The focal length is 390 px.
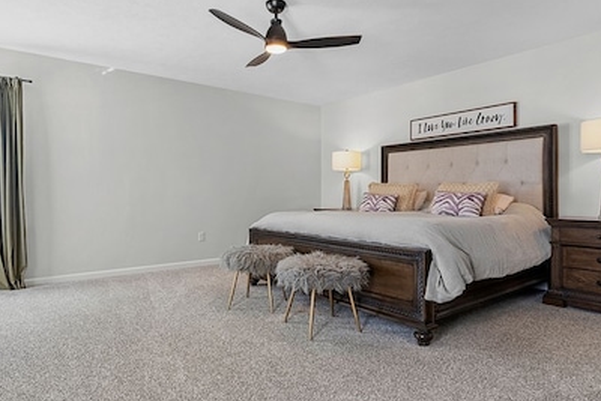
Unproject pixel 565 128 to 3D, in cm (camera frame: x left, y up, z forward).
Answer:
(-255, 69, 392)

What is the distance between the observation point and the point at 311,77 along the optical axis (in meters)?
4.94

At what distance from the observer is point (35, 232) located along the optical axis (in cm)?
403

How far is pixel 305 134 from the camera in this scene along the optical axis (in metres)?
6.37

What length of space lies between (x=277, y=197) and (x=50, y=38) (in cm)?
347

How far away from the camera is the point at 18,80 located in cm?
387

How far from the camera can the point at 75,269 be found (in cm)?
427

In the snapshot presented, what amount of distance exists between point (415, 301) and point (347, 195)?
3.35m

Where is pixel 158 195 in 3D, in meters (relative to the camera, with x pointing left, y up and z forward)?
(1.80, 0.05, 4.85)

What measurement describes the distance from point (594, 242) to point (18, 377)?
4.10m

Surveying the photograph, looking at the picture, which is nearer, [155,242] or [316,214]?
[316,214]

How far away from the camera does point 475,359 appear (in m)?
2.30

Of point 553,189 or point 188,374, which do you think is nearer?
point 188,374

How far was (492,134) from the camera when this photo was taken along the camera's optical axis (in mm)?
4415

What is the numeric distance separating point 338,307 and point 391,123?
311 centimetres

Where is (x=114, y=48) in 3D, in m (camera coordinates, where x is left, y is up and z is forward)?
(1.89, 1.53, 3.89)

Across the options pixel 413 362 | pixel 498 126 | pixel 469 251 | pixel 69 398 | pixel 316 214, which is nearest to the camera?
pixel 69 398

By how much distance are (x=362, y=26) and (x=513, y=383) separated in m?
2.89

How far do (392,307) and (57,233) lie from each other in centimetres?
362

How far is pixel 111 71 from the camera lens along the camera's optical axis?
4.48 meters

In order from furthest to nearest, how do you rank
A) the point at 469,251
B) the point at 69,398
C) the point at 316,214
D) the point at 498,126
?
1. the point at 498,126
2. the point at 316,214
3. the point at 469,251
4. the point at 69,398

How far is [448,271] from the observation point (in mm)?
2503

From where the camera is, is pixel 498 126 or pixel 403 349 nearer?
pixel 403 349
